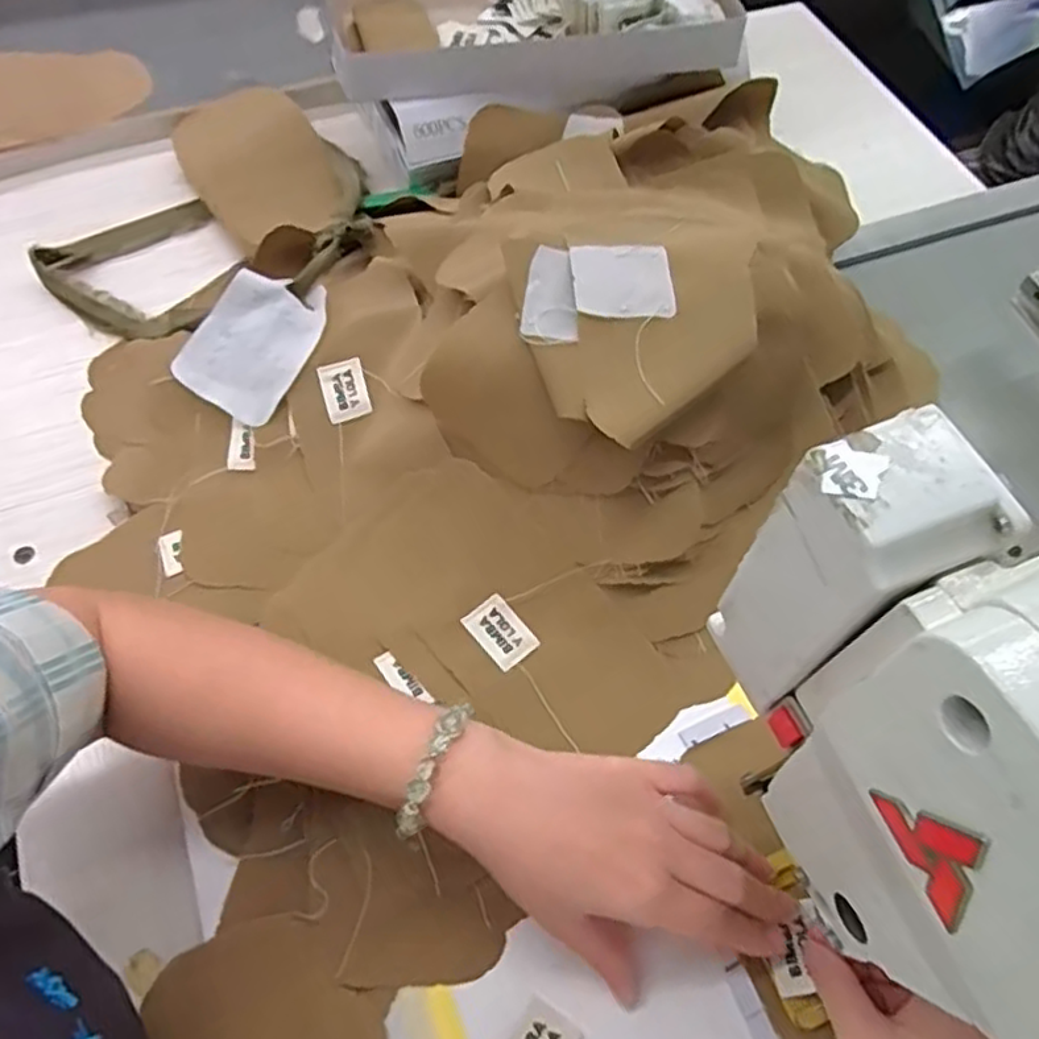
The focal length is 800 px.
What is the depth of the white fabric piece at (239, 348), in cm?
51.5
